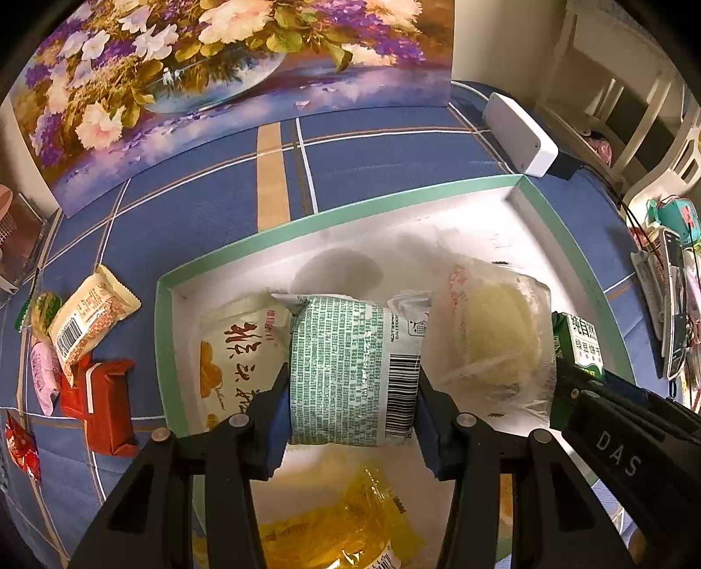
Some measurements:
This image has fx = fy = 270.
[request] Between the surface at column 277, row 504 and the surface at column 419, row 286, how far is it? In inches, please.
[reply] 6.4 in
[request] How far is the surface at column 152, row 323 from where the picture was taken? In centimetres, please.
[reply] 16.6 cm
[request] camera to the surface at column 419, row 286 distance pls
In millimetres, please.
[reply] 171 mm
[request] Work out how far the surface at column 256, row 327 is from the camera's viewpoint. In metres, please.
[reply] 0.140 m
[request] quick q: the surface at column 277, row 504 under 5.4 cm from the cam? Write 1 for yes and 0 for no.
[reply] 0
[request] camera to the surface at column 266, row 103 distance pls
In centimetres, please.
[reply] 23.4 cm
